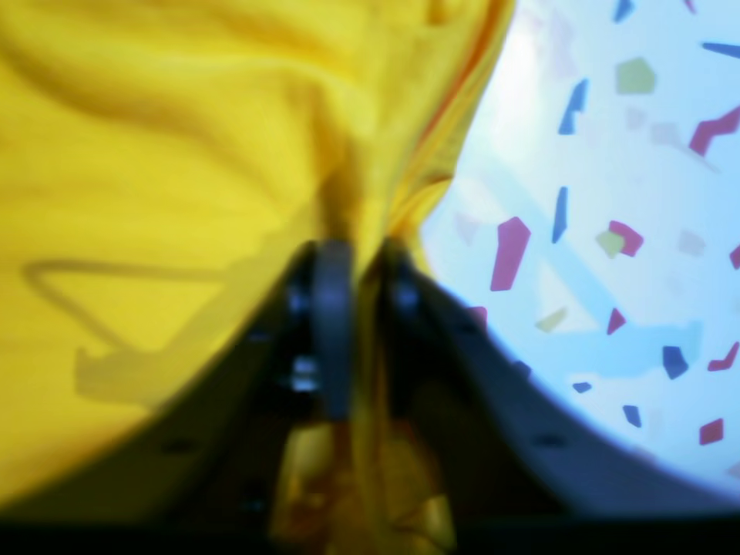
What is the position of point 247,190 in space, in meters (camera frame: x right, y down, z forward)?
(-0.028, -0.020, 0.097)

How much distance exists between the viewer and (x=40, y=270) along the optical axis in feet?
0.31

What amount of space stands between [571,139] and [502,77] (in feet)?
0.08

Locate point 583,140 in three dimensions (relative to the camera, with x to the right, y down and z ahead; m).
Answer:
(0.058, -0.037, 0.116)

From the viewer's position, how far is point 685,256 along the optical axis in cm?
12.3

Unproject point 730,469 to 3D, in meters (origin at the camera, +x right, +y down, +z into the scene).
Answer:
(0.113, 0.060, 0.133)

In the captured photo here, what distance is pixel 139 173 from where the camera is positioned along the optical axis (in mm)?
93

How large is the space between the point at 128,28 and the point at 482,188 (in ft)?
0.30

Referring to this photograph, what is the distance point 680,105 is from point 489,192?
0.06 meters

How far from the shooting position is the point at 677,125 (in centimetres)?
11.8

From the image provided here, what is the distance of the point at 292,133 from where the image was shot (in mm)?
96

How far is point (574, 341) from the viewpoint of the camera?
0.400 feet

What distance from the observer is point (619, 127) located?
0.12 m

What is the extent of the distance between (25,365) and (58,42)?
0.240 ft

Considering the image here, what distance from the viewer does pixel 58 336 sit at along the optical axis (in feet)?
0.32

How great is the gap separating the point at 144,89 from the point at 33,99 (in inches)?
0.98

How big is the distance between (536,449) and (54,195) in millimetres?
108

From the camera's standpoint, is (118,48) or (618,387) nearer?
(118,48)

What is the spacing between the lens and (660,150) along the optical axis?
0.12 meters
